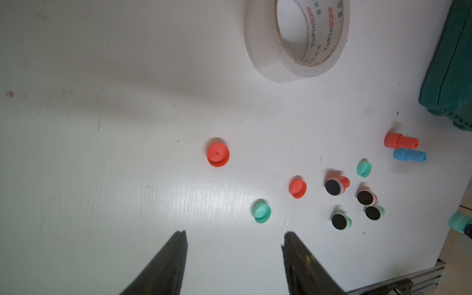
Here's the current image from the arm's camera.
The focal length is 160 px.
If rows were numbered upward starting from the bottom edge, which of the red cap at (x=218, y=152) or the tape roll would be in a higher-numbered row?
the tape roll
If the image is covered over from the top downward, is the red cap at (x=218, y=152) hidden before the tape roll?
no
